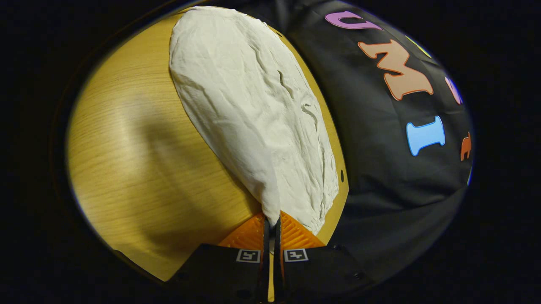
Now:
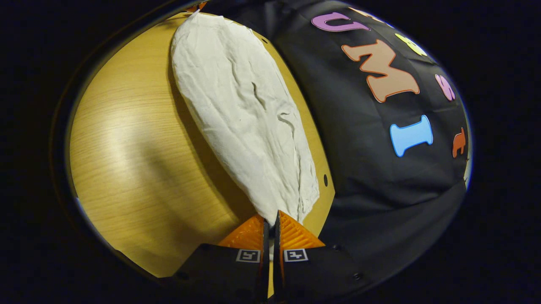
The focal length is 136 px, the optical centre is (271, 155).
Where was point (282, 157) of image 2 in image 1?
[310, 150]
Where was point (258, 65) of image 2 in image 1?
[279, 56]
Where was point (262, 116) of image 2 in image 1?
[290, 104]
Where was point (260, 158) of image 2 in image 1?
[291, 149]
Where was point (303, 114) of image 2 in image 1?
[322, 108]
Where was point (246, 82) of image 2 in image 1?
[272, 70]
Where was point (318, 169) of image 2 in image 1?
[337, 163]
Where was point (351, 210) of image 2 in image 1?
[364, 207]
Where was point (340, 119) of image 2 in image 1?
[357, 114]
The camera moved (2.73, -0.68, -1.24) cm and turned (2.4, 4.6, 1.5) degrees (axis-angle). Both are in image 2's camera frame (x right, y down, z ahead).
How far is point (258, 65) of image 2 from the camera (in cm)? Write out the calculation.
In image 1: (279, 56)
Lens distortion: too large to triangulate
Estimated depth ≈ 28.7 cm
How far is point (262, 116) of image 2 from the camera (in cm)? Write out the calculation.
In image 1: (290, 104)
Lens distortion: too large to triangulate
Estimated depth ≈ 21.8 cm
